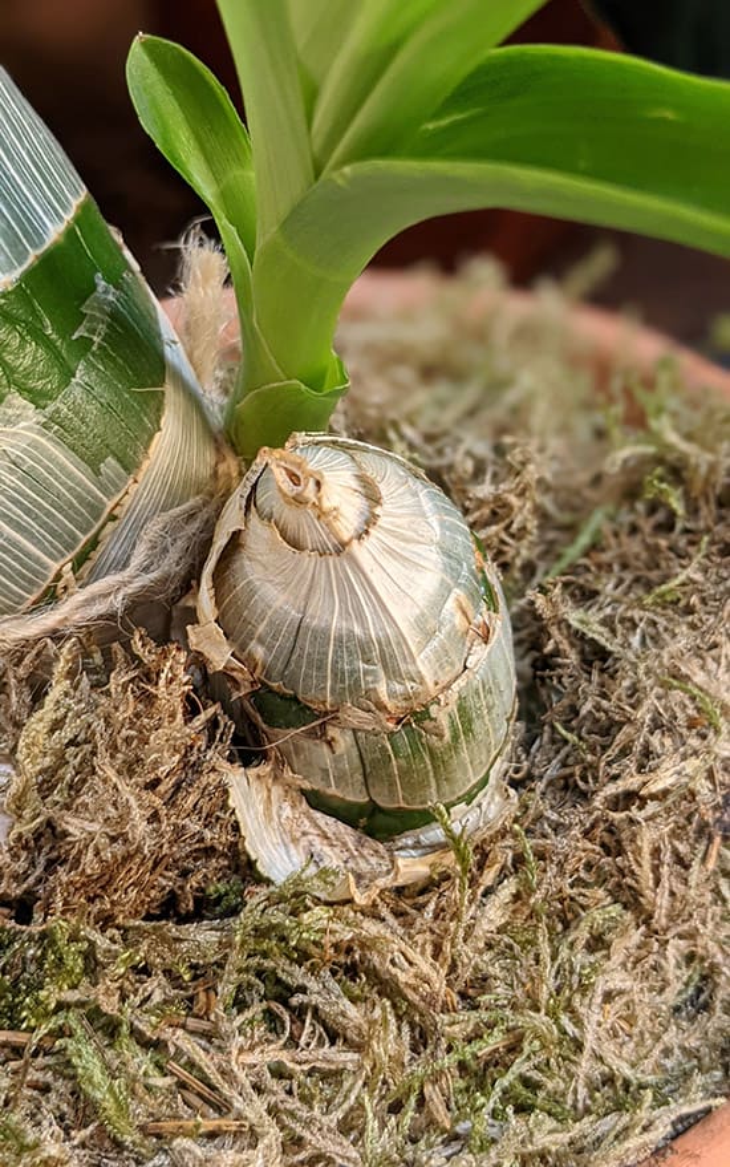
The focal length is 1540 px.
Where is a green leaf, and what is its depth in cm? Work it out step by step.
Position in the image: (205, 161)
Endpoints: (159, 39), (279, 376)
Apparent size = √((279 − 159)² + (376 − 39)²) = 358 px
True size ≈ 3.7 cm
Distance = focal length × true size / apparent size = 1540 × 3.7 / 358 = 15.9 cm
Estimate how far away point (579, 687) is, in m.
0.189
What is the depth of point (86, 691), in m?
0.162
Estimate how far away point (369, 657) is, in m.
0.154
